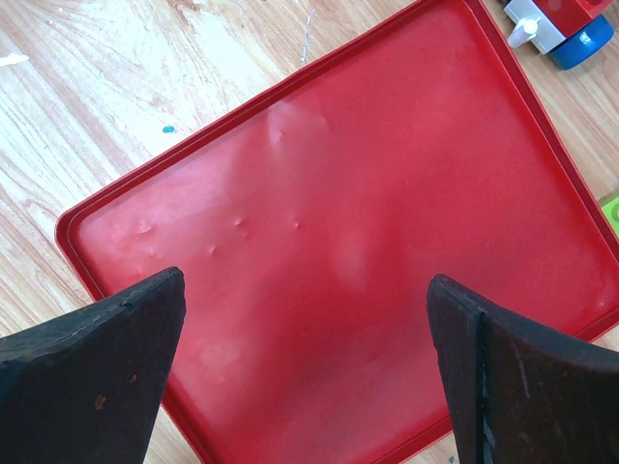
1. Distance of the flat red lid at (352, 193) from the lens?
It's roughly 21.8 cm from the lens.
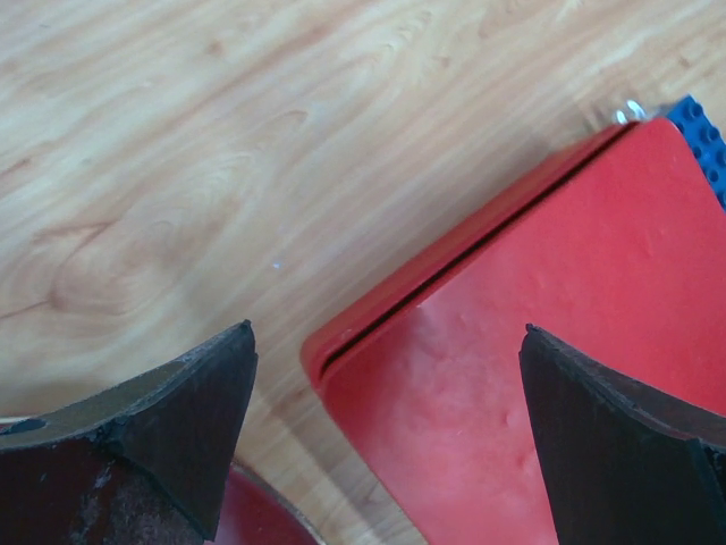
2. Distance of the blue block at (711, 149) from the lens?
It's roughly 25.3 cm from the lens.
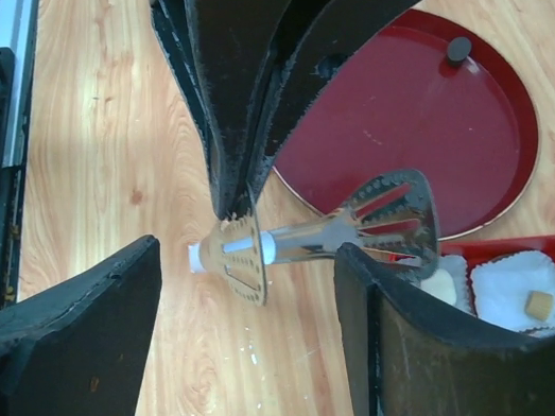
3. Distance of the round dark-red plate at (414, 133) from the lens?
It's roughly 50.0 cm from the lens.
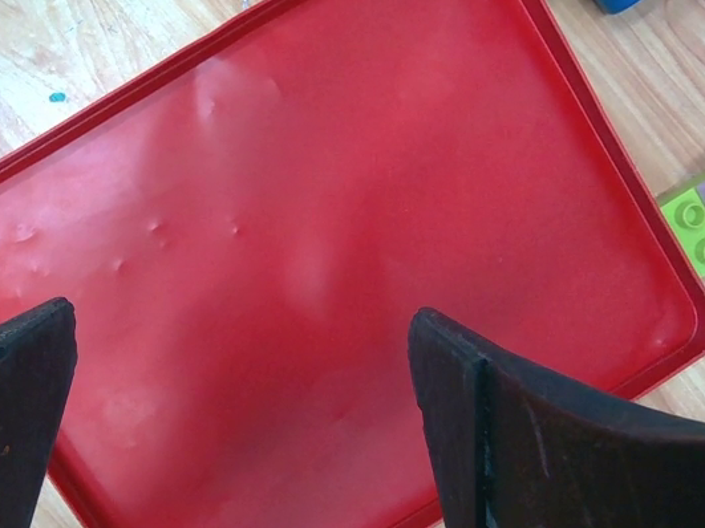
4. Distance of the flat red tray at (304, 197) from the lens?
It's roughly 21.5 cm from the lens.
